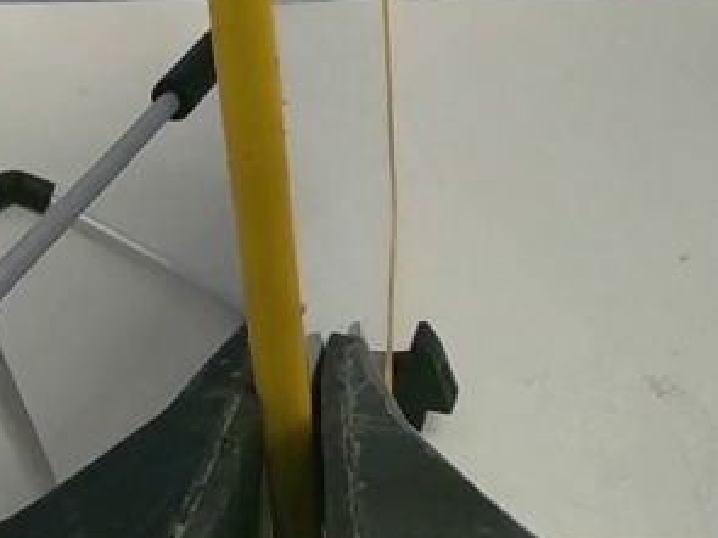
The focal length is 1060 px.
Operator: Under 0.8 m from the camera, pixel 76,278? Write 1 for yes and 0 for no.
Robot: 1
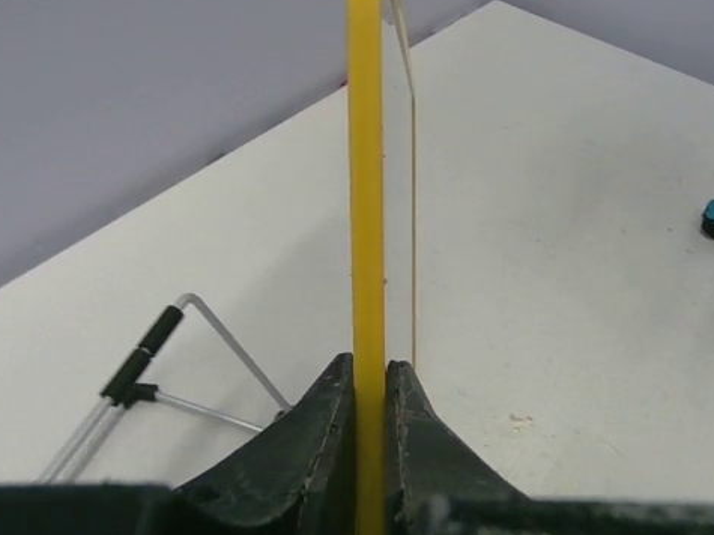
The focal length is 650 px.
Operator: Under 0.3 m from the camera, pixel 134,178? Write 1 for yes and 0 for no.
Robot: 0
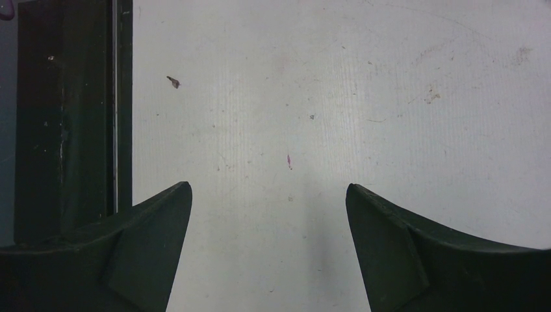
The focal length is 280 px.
Operator: Under 0.5 m from the camera, pixel 484,208? Write 1 for yes and 0 for no.
Robot: 1
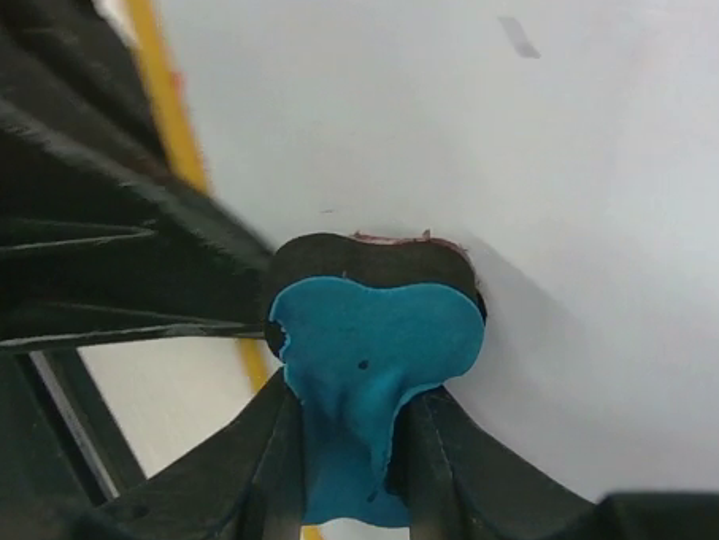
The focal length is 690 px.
Operator: Under 0.13 m from the camera, pixel 578,172? Write 1 for yes and 0 for no.
Robot: 0
